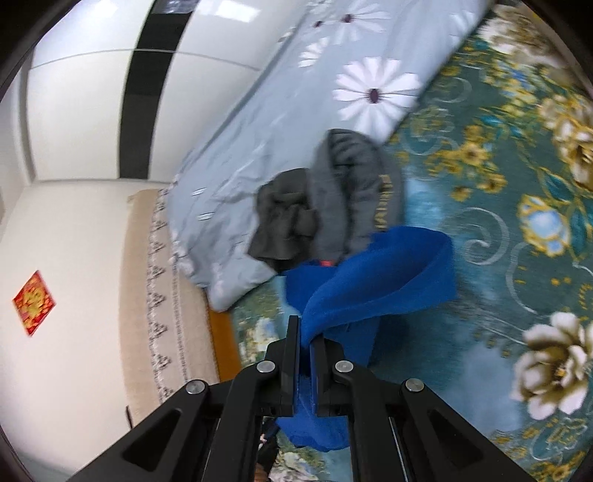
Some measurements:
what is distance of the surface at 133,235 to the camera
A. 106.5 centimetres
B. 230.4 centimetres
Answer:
A
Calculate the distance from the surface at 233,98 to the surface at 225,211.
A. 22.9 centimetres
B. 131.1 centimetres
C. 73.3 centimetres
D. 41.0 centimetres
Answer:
C
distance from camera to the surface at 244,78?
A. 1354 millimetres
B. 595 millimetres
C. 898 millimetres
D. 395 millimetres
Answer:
C
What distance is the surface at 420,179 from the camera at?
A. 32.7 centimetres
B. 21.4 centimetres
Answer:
A
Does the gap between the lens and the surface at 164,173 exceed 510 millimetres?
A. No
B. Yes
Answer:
B
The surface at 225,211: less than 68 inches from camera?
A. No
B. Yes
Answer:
B
